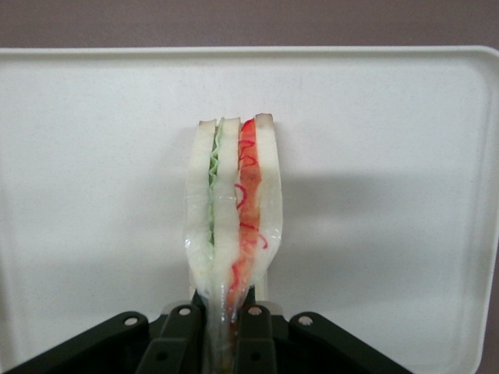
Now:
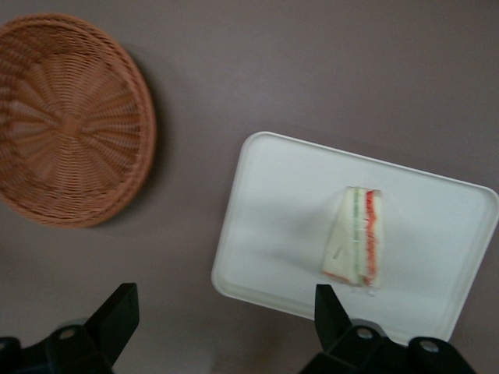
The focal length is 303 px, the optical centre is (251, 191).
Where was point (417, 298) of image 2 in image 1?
[402, 304]
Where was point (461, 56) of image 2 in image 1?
out of view
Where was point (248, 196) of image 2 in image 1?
[10, 201]
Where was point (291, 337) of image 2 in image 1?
out of view
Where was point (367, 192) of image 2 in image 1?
[242, 126]
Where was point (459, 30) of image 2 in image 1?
out of view
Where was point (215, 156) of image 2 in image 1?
out of view
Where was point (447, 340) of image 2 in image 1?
[475, 363]
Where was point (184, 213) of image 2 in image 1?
out of view
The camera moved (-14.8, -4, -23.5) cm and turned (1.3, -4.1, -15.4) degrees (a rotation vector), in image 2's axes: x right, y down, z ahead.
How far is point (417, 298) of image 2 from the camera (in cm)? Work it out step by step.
In image 1: (402, 304)
Lens distortion: small
Corrected for the turn = (402, 304) rotated by (-1.3, 4.1, 15.4) degrees = (393, 357)
Shift in y = 357 - 298 = 59 px
Pixels from centre = 357 - 191 = 166 px
Depth = (focal length * move down - pixels from centre * move ahead) / shift = (303 * (-4) - 166 * (-23.5)) / 59 = (-1212 - (-3901)) / 59 = 2689 / 59 = 45.6 cm
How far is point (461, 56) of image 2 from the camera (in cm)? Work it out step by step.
In image 1: out of view, so can't triangulate
Depth by eye ≈ 40.5 cm
